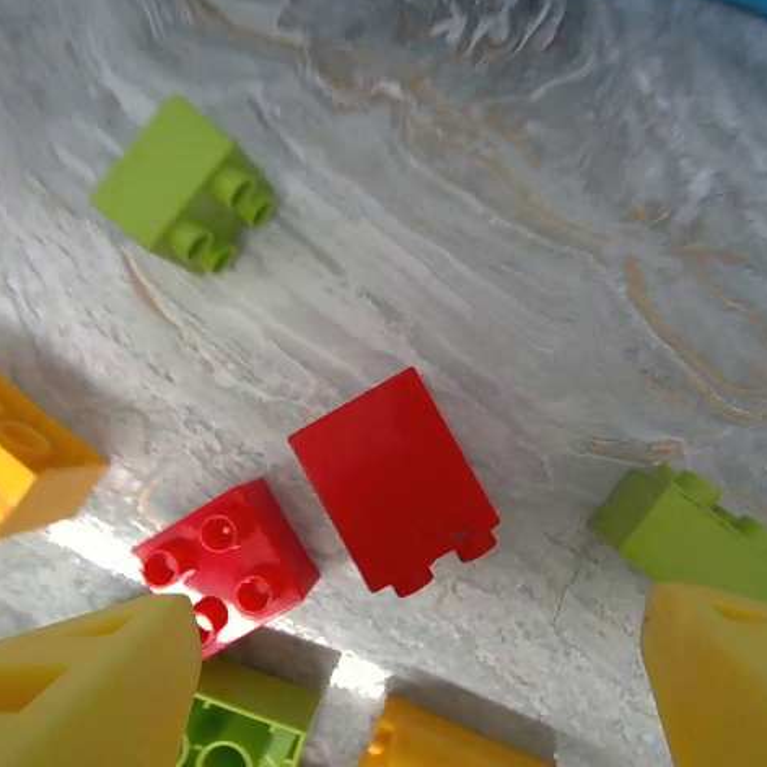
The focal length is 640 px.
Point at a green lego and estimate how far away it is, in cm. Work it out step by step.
Location: (184, 189)
Edges: (130, 146), (237, 234)
Span in pixels = √((237 − 130)² + (234 − 146)²) = 139 px
Physical span ≈ 3.3 cm
Distance from the camera = focal length × physical span ÷ span in pixels = 640 × 3.3 ÷ 139 = 15.2 cm
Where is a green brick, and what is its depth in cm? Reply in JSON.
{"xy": [249, 717], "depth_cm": 14.2}
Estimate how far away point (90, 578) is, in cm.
17.0
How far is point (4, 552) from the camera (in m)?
0.172
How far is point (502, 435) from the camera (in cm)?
16.5
